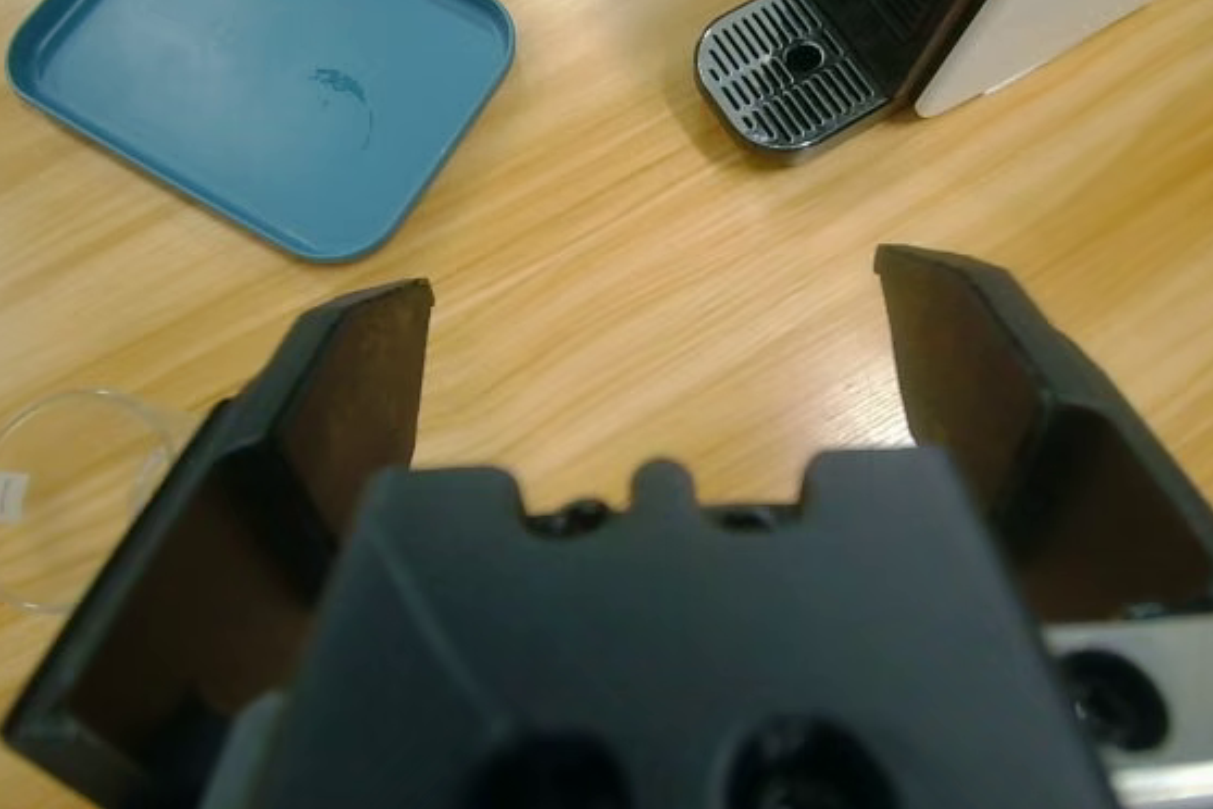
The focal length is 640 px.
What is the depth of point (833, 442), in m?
0.30
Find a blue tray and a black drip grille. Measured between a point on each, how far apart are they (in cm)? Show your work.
Blue tray: at (279, 61), depth: about 34.1 cm
Black drip grille: at (788, 83), depth: about 31.9 cm
Offset in the image plane: about 26.5 cm
Depth offset = 34.1 - 31.9 = 2.2 cm
Distance = sqrt(offset in the image plane^2 + depth offset^2) = sqrt(26.5^2 + 2.2^2) = 26.6 cm
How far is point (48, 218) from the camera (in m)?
0.32
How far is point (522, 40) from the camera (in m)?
0.35
